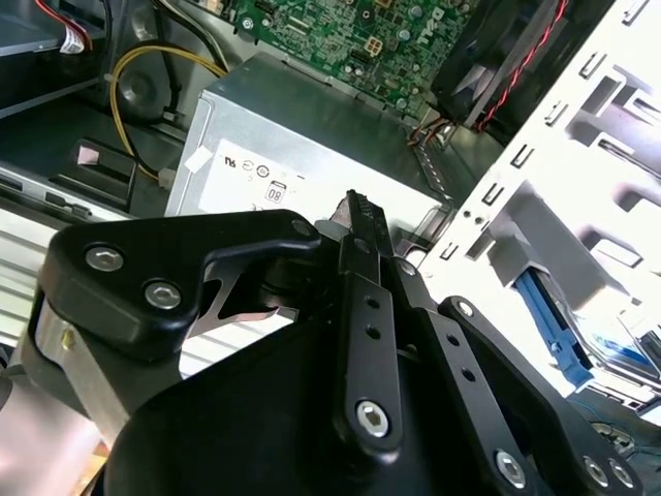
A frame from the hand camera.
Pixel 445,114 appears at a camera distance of 24.7 cm.
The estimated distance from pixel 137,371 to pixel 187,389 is 1.3 cm.
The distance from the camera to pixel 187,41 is 31.3 cm.
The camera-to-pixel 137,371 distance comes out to 7.0 cm.
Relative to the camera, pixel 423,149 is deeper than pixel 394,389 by 21.9 cm.
